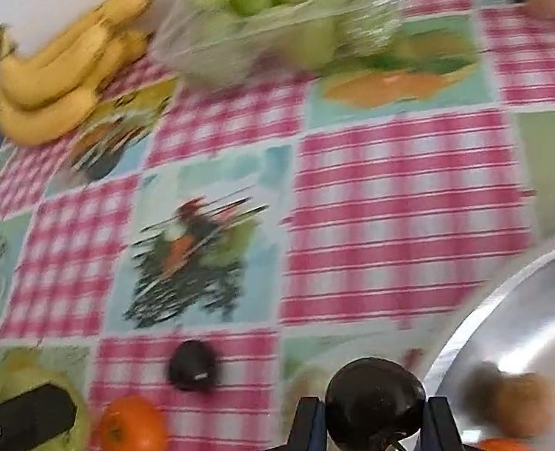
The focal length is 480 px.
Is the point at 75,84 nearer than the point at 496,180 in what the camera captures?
No

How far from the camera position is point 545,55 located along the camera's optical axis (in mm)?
249

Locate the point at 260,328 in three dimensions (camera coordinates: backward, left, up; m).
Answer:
(-0.225, 0.009, -0.049)

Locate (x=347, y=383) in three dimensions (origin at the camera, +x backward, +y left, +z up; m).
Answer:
(-0.112, -0.017, -0.039)

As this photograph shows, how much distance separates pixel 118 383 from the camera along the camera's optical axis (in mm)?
243

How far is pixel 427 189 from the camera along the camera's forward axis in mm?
230

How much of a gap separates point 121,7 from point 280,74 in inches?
7.66

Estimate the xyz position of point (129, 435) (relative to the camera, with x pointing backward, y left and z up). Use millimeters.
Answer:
(-193, 71, -92)

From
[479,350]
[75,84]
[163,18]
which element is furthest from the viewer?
[163,18]

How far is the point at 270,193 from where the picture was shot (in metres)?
0.271

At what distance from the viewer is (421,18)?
0.322 meters

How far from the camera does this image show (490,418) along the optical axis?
155mm

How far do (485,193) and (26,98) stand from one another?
0.424 meters

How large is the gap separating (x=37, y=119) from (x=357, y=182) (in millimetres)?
345

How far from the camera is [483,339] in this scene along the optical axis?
0.516 ft

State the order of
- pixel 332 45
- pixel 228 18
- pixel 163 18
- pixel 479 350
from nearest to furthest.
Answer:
pixel 479 350, pixel 332 45, pixel 228 18, pixel 163 18

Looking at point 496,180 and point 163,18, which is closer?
point 496,180

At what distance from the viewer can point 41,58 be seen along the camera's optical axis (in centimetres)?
42.6

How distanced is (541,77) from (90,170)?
1.089 ft

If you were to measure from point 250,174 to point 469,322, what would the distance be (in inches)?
6.61

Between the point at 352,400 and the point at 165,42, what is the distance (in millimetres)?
300

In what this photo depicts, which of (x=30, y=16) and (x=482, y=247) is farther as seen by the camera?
(x=30, y=16)

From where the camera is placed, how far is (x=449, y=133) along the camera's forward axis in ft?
0.798
